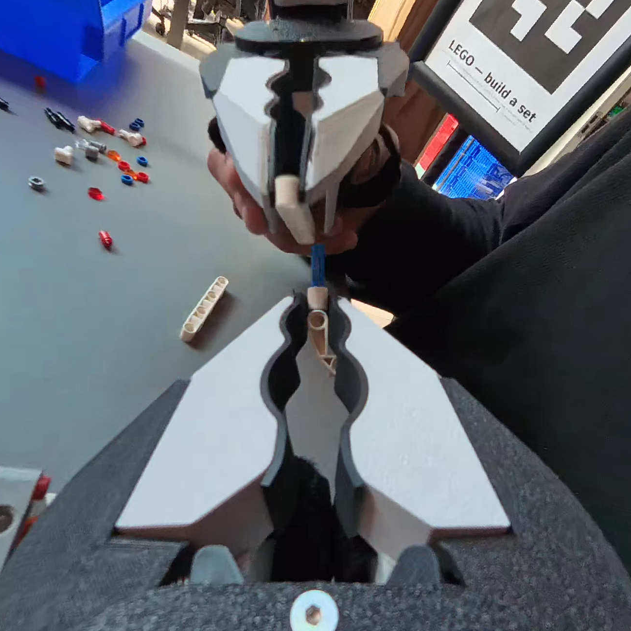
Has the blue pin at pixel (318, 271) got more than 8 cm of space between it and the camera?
Yes.
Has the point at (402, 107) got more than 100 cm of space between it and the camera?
No.
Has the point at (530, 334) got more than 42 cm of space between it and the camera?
No.
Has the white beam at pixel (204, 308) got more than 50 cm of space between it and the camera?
No.
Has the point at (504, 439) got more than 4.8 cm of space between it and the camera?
Yes.
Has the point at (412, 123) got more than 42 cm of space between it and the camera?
Yes.
